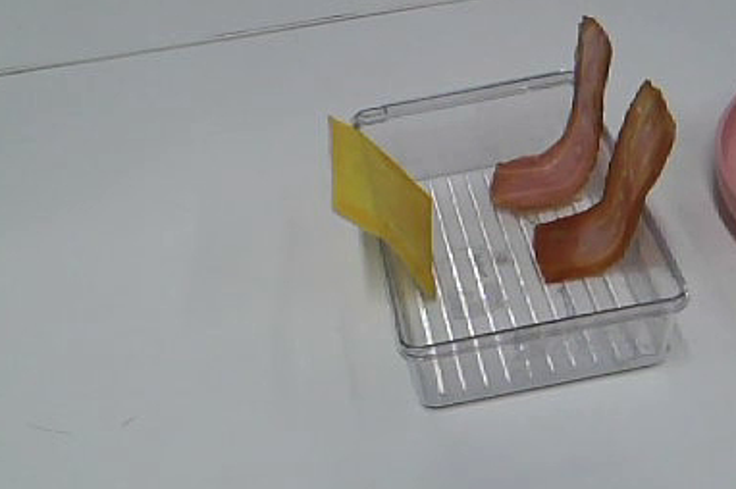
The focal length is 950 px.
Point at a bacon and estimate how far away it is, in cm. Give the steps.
Location: (584, 166)
Edges: (520, 212), (612, 54)
Span in the image = sqrt((612 - 520)^2 + (212 - 54)^2) = 183 px
True span: about 9.5 cm
Distance from the camera = focal length * true span / span in the image = 950 * 9.5 / 183 = 49.3 cm
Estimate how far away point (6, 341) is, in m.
0.512
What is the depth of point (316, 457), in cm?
44.5
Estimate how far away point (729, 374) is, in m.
0.455
